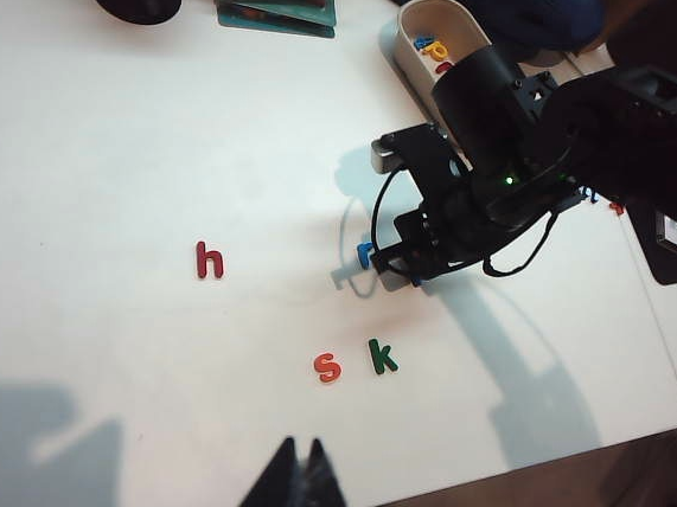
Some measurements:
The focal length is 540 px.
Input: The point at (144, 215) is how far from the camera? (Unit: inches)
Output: Somewhere near 18.1 in.
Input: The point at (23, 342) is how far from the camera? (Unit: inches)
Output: Somewhere near 15.6 in.
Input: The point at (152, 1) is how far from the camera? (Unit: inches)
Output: Somewhere near 20.3 in.
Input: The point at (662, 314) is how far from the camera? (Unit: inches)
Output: Somewhere near 24.9 in.
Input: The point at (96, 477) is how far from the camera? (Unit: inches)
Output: Somewhere near 15.1 in.
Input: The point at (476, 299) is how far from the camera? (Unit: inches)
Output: Somewhere near 21.6 in.
